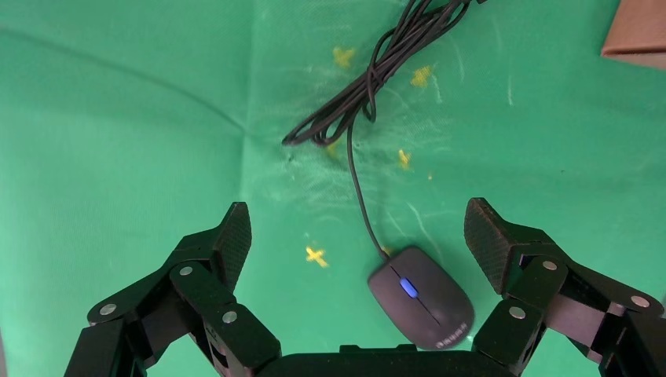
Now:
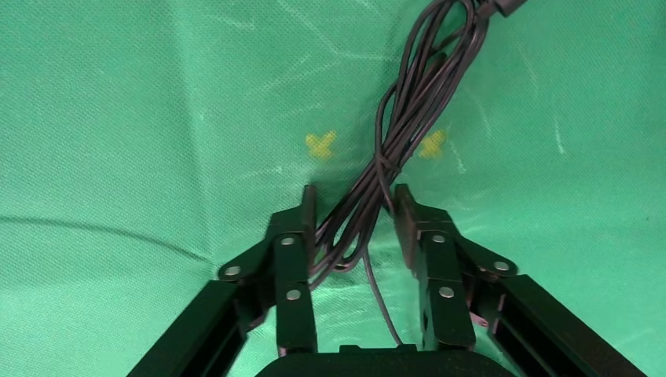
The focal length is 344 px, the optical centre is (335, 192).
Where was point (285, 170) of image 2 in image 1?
[313, 70]
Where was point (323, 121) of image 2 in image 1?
[348, 39]
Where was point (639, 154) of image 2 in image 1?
[563, 118]
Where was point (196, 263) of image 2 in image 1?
[234, 129]
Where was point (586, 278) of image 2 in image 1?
[513, 209]
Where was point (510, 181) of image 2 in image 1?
[471, 117]
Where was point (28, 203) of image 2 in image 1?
[122, 53]
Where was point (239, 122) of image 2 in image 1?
[288, 26]
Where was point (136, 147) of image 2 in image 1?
[211, 27]
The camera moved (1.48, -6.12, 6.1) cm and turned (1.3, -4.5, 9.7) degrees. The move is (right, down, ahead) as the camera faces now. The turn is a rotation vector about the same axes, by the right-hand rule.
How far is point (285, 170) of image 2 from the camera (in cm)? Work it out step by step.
Same point in image 1: (313, 70)
Lens distortion: small
Corrected for the turn = (313, 70) rotated by (-1.3, 4.5, -9.7) degrees = (321, 82)
Parallax in y = 82 - 170 = -88 px
Pixels from centre = 82 - 192 = -110 px
Depth = (focal length · move down - pixels from centre · move ahead) / parallax = (344 · (-6.12) - (-110) · 6.1) / (-88) = (-2105.28 - (-671)) / (-88) = -1434.28 / (-88) = 16.3 cm
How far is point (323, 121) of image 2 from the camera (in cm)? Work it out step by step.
Same point in image 1: (348, 39)
Lens distortion: small
Corrected for the turn = (348, 39) rotated by (-1.3, 4.5, -9.7) degrees = (350, 45)
Parallax in y = 45 - 121 = -76 px
Pixels from centre = 45 - 192 = -147 px
Depth = (focal length · move down - pixels from centre · move ahead) / parallax = (344 · (-6.12) - (-147) · 6.1) / (-76) = (-2105.28 - (-896.7)) / (-76) = -1208.58 / (-76) = 15.9 cm
